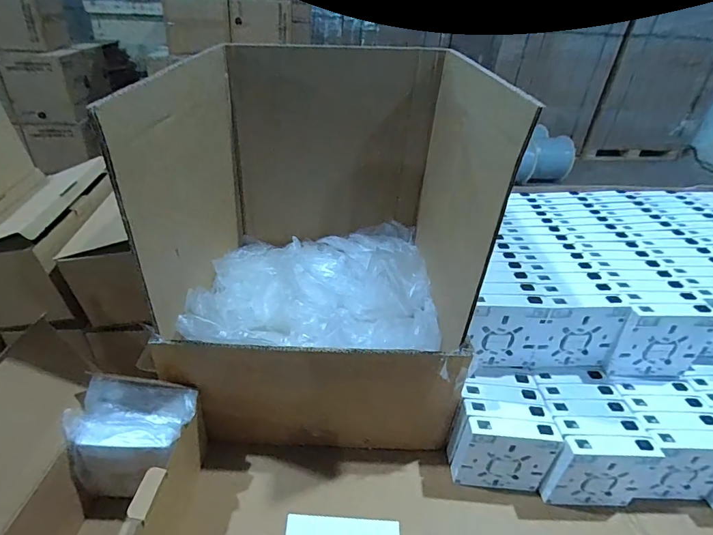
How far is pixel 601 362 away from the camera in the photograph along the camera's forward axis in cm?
48.0

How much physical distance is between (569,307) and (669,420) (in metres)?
0.146

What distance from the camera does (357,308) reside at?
508 mm

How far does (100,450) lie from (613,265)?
0.580 m

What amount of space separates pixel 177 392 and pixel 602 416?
42.2 cm

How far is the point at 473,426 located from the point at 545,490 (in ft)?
0.352

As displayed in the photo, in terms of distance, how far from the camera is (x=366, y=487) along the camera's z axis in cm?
42.5

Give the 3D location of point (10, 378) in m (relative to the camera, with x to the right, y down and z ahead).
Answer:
(-0.280, 0.090, 0.306)

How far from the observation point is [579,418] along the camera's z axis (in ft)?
1.388

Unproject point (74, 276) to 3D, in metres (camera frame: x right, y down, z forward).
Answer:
(-0.298, 0.009, 0.405)

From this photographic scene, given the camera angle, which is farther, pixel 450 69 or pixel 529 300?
pixel 450 69

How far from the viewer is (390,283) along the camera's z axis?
467mm

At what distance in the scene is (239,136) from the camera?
54.2cm

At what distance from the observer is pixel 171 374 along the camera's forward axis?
15.00 inches

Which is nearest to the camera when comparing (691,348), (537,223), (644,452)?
(644,452)

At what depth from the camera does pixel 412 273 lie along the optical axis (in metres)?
0.540

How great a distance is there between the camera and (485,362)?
1.518 ft

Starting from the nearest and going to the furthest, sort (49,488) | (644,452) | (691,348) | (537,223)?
(49,488), (644,452), (691,348), (537,223)

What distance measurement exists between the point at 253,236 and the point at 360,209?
17.2 centimetres

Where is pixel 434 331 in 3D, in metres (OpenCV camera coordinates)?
(0.085, 0.071, 0.460)

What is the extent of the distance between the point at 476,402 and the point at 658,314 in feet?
0.667

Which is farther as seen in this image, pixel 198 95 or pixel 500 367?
pixel 500 367

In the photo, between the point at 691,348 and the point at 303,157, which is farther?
the point at 303,157
